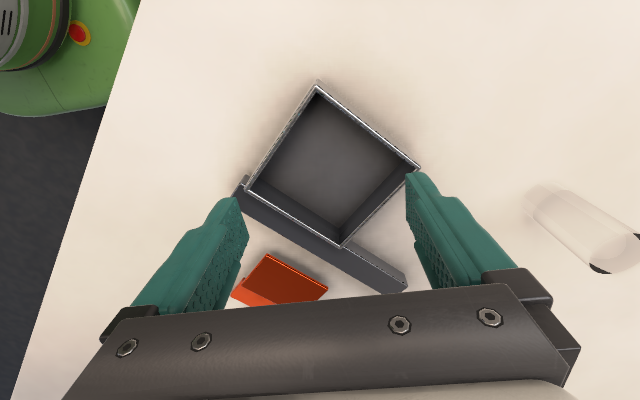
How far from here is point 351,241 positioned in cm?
25.4

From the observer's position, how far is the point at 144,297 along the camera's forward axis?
0.298ft

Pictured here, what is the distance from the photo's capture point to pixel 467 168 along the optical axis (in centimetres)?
21.9

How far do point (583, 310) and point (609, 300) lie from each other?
25mm

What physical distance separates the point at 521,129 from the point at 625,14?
0.080 metres

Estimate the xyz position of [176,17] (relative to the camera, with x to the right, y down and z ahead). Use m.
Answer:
(-0.091, -0.116, 0.177)

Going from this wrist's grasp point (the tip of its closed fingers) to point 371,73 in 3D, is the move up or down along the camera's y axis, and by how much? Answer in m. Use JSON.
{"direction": "up", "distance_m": 0.090}

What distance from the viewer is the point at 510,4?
16.7 centimetres

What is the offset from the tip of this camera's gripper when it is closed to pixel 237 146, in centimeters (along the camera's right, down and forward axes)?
(-6.6, -4.6, 6.3)

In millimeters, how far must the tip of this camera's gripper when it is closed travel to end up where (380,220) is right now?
107

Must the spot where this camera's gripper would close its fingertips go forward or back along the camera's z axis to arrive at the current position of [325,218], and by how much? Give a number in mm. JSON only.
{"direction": "forward", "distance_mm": 84}

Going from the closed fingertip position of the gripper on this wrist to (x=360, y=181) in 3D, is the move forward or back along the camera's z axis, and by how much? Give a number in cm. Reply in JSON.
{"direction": "forward", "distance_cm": 6.6}

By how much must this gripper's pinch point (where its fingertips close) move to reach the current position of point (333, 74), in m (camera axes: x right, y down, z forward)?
(0.008, -0.090, 0.036)

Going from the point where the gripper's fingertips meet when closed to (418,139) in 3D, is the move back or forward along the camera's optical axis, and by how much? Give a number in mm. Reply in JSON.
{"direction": "forward", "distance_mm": 56}

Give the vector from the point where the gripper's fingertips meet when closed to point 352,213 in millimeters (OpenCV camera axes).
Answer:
(26, 7, 80)

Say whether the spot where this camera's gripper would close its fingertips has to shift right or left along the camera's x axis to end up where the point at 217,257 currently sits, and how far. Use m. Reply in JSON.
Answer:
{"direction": "left", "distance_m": 0.046}

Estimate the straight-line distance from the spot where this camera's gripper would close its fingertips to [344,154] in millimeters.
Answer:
69

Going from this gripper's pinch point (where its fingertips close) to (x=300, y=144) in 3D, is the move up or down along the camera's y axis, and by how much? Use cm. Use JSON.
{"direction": "up", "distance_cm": 4.5}

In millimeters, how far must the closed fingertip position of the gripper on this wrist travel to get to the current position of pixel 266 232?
118

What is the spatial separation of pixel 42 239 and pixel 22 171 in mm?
339
